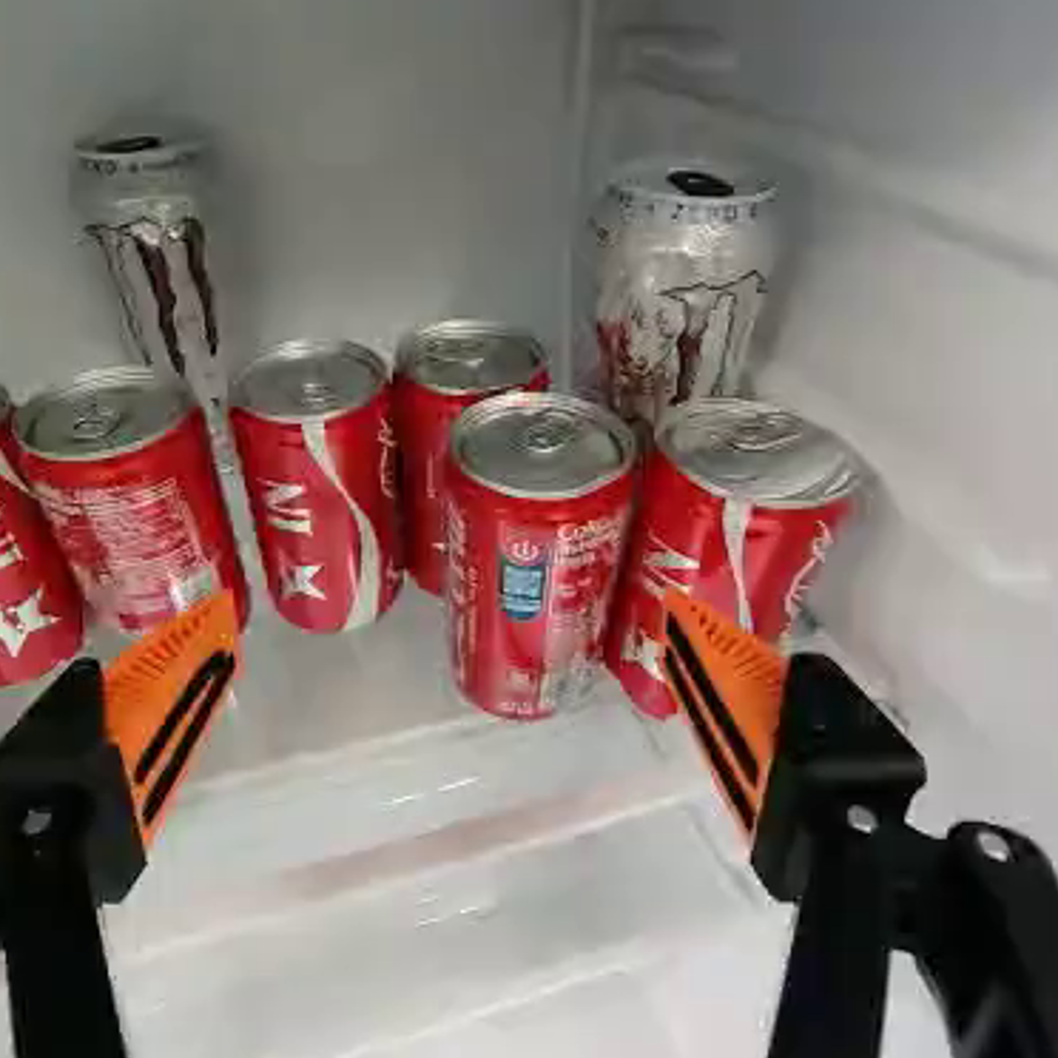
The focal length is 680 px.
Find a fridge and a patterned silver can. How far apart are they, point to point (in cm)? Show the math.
Fridge: at (1005, 24), depth: about 16.6 cm
Patterned silver can: at (684, 231), depth: about 21.6 cm
Gap across the image: about 7.3 cm
Depth gap = 21.6 - 16.6 = 5.0 cm
Distance = sqrt(gap across the image^2 + depth gap^2) = sqrt(7.3^2 + 5.0^2) = 8.8 cm
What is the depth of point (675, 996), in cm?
33.8
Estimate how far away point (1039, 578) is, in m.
0.186
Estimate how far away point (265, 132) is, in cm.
32.1
